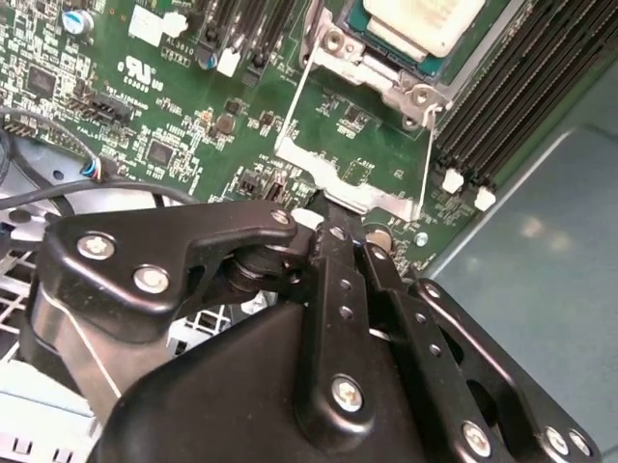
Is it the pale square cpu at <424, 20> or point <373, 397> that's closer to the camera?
Point <373, 397>, I think.

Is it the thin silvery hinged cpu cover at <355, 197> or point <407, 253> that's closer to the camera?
The thin silvery hinged cpu cover at <355, 197>, I think.

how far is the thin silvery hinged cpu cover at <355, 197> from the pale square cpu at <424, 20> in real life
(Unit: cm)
Somewhere around 7.6 centimetres.

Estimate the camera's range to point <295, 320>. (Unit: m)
Depth: 0.081 metres.

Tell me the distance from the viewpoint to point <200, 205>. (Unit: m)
The camera is 0.099 metres from point <200, 205>.

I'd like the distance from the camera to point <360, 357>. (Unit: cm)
Point <360, 357> sits about 7.1 centimetres away.

